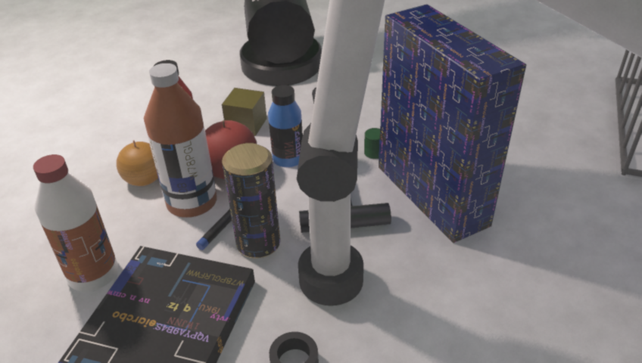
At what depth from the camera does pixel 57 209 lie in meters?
0.601

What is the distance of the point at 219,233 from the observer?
2.410 ft

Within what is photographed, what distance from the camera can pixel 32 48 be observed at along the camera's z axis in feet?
3.702

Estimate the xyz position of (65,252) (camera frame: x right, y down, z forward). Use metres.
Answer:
(-0.269, 0.075, 0.635)

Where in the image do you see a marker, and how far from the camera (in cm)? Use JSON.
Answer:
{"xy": [214, 231], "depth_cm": 72.8}

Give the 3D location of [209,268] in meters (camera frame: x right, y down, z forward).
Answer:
(-0.124, 0.096, 0.668)

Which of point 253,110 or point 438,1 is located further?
point 438,1

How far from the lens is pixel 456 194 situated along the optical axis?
0.674 metres

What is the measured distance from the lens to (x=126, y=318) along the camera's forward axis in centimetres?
61.9

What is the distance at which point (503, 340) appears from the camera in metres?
0.612

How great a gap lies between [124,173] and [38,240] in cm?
13.0

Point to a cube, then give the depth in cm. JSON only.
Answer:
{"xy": [245, 108], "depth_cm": 86.7}

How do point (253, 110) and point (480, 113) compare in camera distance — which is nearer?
point (480, 113)

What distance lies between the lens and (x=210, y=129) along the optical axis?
2.585 feet

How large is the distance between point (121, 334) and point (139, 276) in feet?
0.250

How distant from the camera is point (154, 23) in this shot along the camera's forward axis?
119.9cm

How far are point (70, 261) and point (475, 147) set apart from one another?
446 mm

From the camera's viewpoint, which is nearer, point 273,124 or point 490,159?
point 490,159

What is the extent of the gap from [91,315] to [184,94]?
259 millimetres
